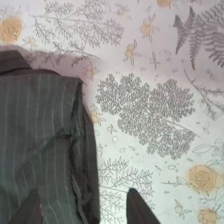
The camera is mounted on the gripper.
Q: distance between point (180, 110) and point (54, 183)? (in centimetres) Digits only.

17.2

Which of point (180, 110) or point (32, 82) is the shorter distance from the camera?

point (32, 82)

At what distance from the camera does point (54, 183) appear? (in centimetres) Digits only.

22.2

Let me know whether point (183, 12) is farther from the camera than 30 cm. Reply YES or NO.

NO

